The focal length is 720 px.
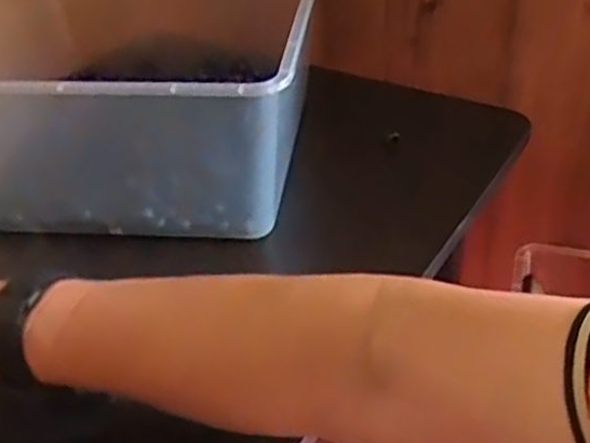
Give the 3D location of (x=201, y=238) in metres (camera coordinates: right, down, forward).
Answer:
(-0.073, 0.013, 0.571)

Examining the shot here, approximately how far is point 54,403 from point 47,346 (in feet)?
0.13

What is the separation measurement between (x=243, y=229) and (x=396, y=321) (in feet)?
0.87

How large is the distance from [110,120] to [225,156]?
106 millimetres

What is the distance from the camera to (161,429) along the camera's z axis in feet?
1.33

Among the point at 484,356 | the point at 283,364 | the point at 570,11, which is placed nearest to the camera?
the point at 484,356

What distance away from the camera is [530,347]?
0.872 ft

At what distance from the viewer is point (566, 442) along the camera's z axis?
24.8 cm

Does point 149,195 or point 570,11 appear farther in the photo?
point 570,11

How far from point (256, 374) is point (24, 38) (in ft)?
1.69

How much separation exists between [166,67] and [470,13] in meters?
0.36

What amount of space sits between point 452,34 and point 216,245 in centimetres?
35.5

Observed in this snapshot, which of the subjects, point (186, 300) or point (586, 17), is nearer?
point (186, 300)

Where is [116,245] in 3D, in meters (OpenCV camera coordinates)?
(-0.148, 0.020, 0.604)

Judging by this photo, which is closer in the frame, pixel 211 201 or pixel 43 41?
pixel 211 201

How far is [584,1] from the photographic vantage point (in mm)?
689

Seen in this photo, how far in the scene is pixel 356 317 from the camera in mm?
326

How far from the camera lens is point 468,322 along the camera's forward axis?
0.29 metres

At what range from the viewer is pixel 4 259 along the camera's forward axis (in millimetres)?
603

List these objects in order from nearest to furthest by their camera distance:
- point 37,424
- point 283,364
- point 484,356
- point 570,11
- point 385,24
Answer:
point 484,356
point 283,364
point 37,424
point 570,11
point 385,24

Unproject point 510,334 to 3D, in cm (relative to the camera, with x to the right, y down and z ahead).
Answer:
(8.3, 4.4, 27.6)

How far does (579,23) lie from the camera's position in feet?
2.27

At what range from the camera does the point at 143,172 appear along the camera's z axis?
0.60 metres
